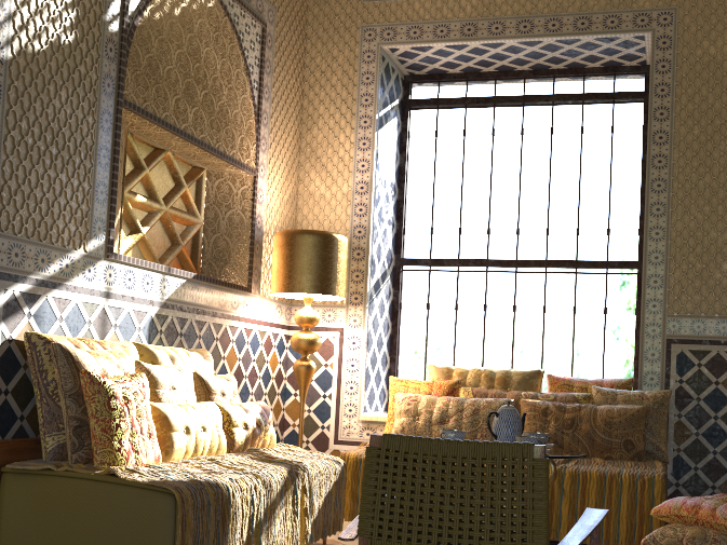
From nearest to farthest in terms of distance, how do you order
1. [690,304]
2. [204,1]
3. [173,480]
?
[173,480]
[204,1]
[690,304]

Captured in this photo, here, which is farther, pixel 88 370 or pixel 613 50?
pixel 613 50

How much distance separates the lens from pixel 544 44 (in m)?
10.1

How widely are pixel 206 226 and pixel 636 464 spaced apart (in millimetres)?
4460

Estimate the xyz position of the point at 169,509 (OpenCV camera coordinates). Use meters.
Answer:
(-1.11, 1.36, 5.43)

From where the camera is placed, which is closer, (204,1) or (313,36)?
(204,1)

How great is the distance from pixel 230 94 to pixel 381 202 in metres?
2.31

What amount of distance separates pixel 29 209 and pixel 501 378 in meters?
4.85

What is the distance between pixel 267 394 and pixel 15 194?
4229 millimetres

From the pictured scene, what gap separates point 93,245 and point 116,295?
1.50ft

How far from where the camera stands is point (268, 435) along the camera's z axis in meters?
7.81

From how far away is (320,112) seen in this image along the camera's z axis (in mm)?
10530

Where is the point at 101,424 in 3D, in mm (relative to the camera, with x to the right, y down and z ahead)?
(-1582, 920, 5788)

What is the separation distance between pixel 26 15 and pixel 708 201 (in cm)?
624

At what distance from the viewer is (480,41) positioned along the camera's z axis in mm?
10087

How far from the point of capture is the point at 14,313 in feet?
20.0

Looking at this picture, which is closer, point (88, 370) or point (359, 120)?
point (88, 370)

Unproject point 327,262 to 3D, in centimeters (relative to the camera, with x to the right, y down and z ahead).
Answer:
(-34, -9, 919)

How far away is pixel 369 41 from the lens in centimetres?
1045

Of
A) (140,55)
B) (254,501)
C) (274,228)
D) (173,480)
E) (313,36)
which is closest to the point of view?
(173,480)

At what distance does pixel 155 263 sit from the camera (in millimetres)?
7645

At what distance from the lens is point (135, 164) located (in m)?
7.97

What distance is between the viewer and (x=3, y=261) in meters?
5.99
